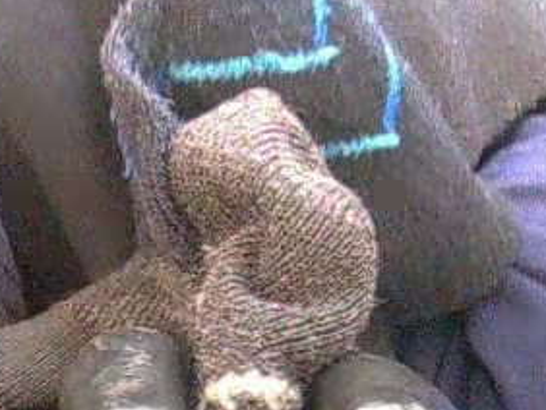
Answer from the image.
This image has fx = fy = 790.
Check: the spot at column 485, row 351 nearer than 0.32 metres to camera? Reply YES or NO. YES
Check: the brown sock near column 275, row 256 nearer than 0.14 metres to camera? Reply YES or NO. YES
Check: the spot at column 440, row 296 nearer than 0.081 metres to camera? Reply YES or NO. NO
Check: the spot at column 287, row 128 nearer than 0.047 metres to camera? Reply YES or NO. NO
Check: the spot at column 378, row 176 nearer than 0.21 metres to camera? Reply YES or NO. YES
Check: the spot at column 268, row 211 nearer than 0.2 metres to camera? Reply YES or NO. YES
